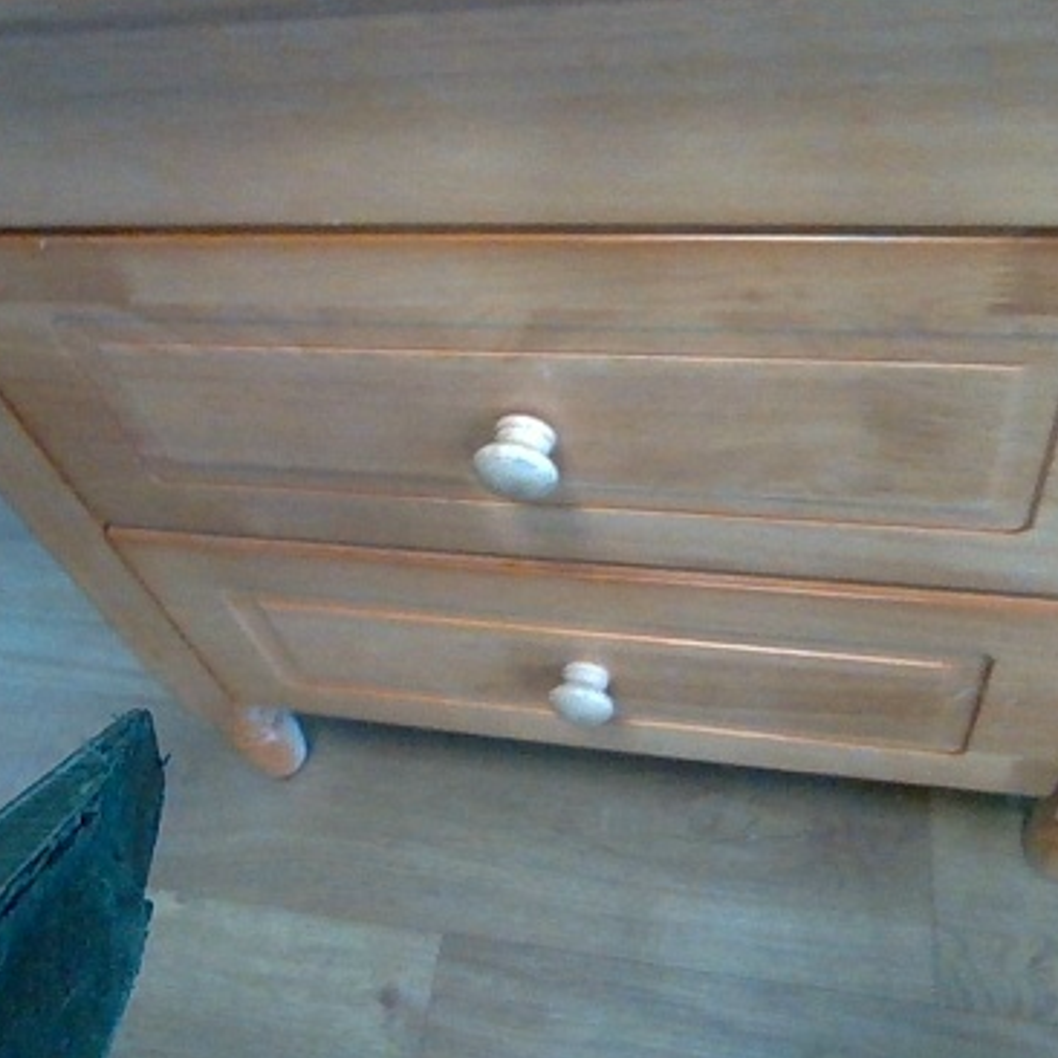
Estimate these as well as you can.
Prompt: Placing a thin print of this photo face up on a lightbox and looking down, which side would the drawer @ (750, 672) appear on: right or left? Return JSON.
Response: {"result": "right"}

Prompt: Stitching this image onto the right end of a panorama, would the drawer @ (750, 672) sit nearer the stitch line than the far edge? Return JSON.
Response: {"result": "no"}

